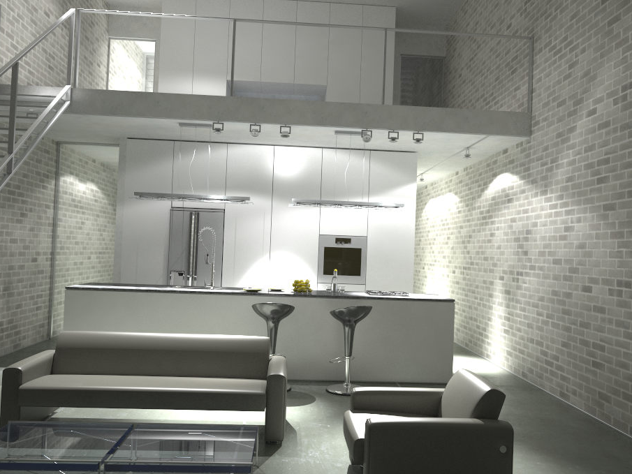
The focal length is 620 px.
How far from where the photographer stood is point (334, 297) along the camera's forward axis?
7.06 metres

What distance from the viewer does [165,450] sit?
3.69 meters

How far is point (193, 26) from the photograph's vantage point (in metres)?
11.1

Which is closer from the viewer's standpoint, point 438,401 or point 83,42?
point 438,401

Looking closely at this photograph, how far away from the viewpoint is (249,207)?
8939 millimetres

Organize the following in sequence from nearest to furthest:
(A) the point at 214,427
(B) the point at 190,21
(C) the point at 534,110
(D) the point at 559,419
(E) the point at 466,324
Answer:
(A) the point at 214,427 → (D) the point at 559,419 → (C) the point at 534,110 → (E) the point at 466,324 → (B) the point at 190,21

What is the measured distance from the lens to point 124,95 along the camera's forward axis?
24.3ft

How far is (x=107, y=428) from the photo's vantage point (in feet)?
13.5

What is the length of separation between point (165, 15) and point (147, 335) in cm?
411

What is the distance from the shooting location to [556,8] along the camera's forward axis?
7.02 m

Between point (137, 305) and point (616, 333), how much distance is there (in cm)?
491

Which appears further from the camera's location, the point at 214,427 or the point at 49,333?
the point at 49,333

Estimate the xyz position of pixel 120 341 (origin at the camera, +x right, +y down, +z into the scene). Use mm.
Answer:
(-1661, 884, 5297)

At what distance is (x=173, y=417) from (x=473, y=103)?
7132 millimetres

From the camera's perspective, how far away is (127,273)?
8832mm

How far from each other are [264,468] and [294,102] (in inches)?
181

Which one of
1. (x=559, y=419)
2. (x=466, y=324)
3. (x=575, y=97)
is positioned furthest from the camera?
(x=466, y=324)

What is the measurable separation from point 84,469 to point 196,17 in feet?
18.5

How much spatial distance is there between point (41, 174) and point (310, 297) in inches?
180

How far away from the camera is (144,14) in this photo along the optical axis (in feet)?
24.4

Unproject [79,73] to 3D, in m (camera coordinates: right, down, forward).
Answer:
(-3.92, -2.71, 10.34)

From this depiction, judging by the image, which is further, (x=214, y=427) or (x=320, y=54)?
(x=320, y=54)

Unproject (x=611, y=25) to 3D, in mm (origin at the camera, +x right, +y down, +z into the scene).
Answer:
(2781, -1992, 5774)
